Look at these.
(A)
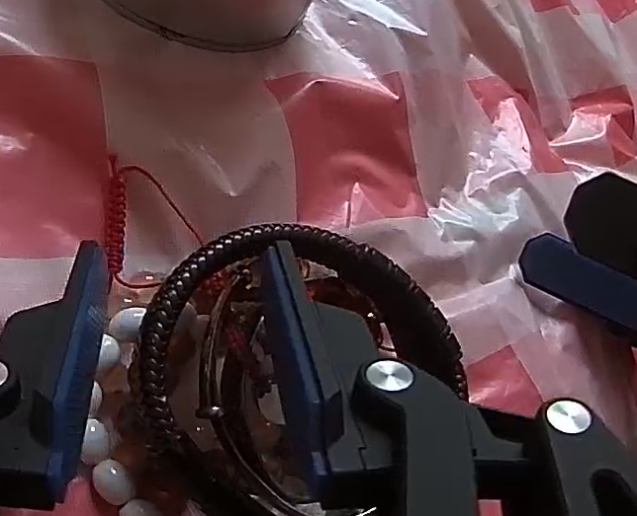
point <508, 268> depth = 211mm.
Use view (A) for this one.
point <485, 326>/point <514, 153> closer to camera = Point <485, 326>.
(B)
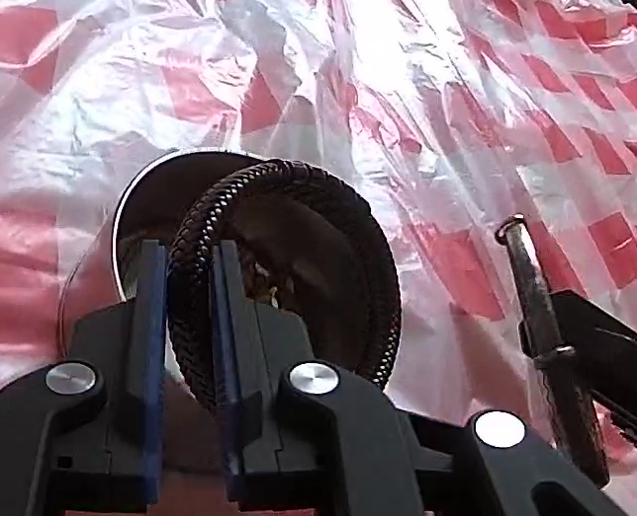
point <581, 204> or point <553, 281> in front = Point <553, 281>.
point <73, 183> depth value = 205mm.
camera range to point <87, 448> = 72mm.
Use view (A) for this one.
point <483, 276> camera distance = 205mm.
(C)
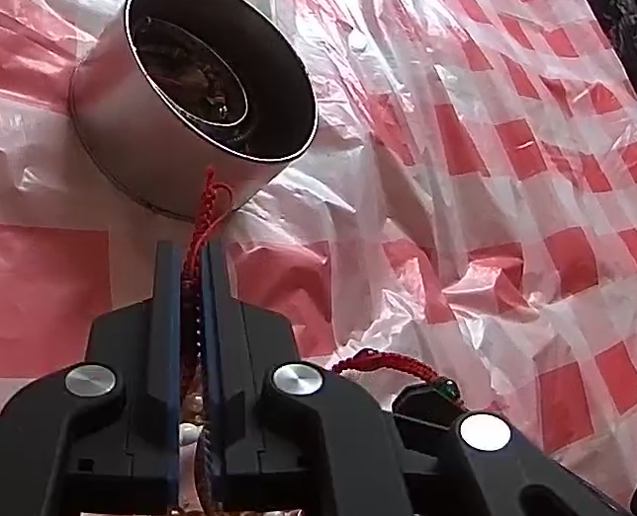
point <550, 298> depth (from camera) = 459mm.
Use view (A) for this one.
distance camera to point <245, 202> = 166mm.
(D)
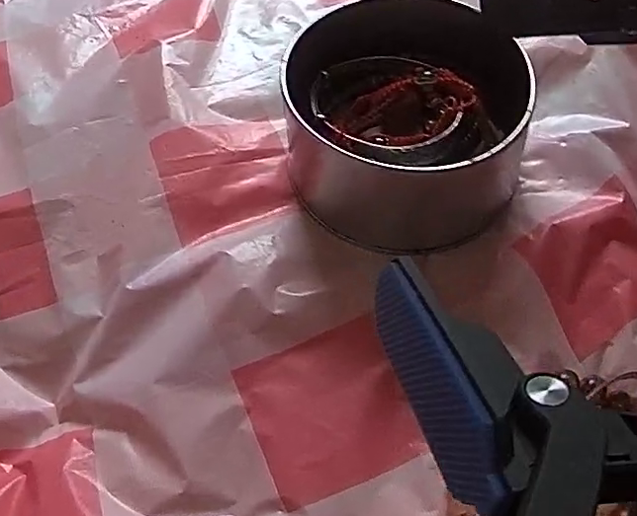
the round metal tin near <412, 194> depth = 202mm.
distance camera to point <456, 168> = 192mm.
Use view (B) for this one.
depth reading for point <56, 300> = 182mm.
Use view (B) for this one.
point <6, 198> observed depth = 183mm.
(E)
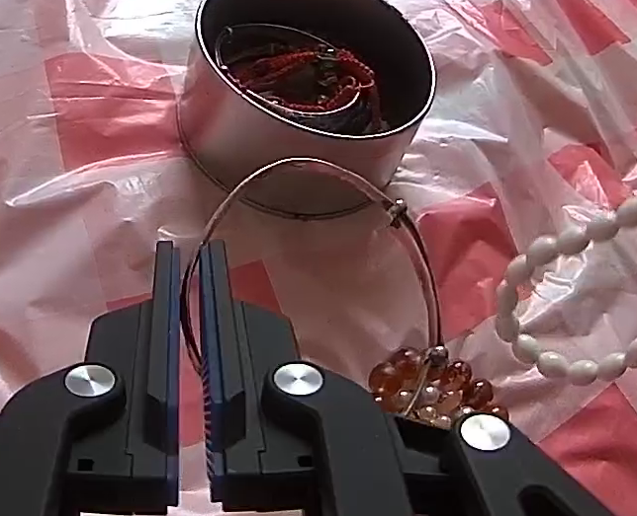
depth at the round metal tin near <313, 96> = 241mm.
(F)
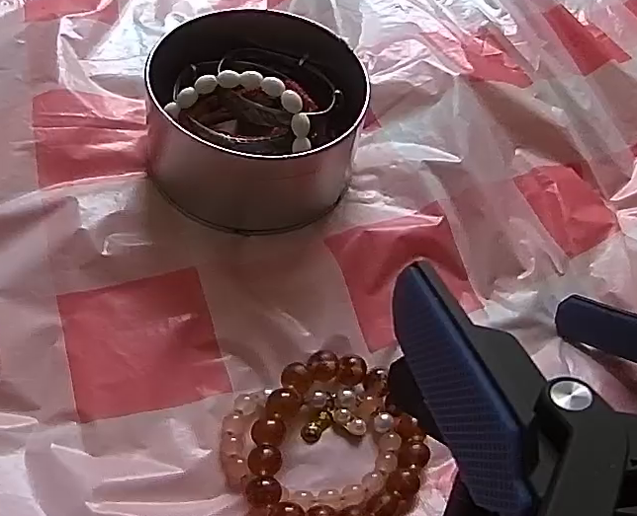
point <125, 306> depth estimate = 226mm.
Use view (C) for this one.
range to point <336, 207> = 301mm.
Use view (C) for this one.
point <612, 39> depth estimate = 869mm.
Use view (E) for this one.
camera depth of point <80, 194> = 202mm.
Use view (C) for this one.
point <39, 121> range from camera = 208mm.
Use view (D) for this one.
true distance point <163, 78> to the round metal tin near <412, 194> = 135mm.
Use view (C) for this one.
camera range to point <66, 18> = 233mm.
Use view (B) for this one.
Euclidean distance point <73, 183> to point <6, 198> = 28mm.
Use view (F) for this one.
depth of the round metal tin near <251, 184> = 233mm.
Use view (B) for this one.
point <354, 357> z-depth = 174mm.
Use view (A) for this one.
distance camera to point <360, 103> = 200mm.
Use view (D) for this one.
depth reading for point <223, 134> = 253mm.
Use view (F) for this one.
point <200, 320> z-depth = 230mm.
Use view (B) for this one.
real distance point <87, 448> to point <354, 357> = 109mm.
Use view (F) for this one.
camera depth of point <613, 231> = 282mm.
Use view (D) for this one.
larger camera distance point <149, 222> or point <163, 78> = Point <163, 78>.
